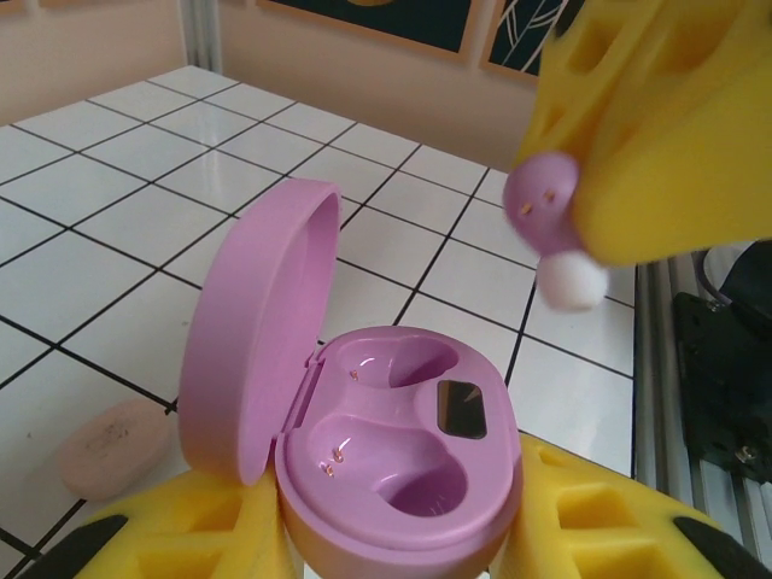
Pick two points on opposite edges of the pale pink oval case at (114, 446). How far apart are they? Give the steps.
Actual size ≈ 4.4 cm
Edge pixels: (94, 417), (138, 480)
Apparent size = √((138 - 94)² + (480 - 417)²) = 77 px
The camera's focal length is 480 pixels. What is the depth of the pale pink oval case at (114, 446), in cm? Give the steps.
Depth = focal length · actual size / apparent size = 480 · 4.4 / 77 = 27.4 cm
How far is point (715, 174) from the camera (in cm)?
6.7
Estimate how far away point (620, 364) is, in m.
0.408
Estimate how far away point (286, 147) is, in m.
0.597
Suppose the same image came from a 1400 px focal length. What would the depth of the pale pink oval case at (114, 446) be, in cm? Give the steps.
Depth = focal length · actual size / apparent size = 1400 · 4.4 / 77 = 80.0 cm
